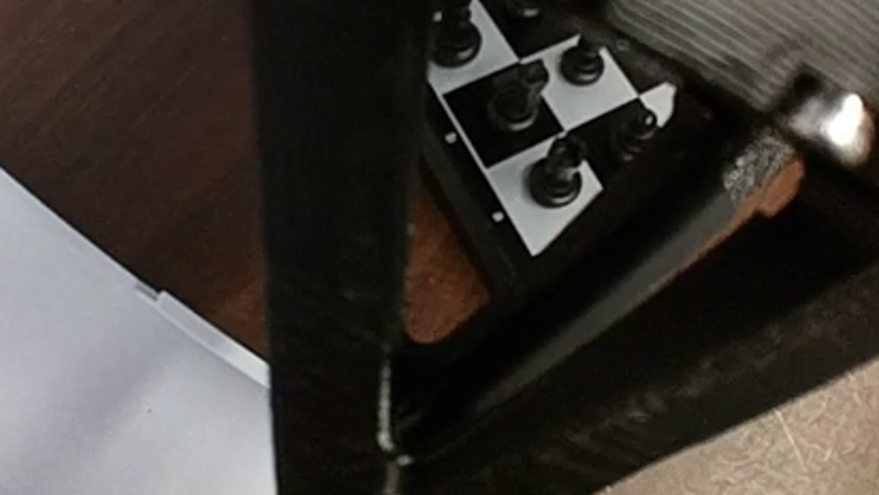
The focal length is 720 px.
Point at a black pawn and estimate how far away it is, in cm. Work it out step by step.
Location: (553, 180)
Endpoints: (551, 206), (559, 136)
Apparent size = √((559 - 551)² + (206 - 136)²) = 70 px
Physical size ≈ 2.4 cm
Distance = focal length · physical size / apparent size = 720 · 2.4 / 70 = 24.7 cm
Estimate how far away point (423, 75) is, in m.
0.042
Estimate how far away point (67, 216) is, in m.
0.238
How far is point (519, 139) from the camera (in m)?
0.240
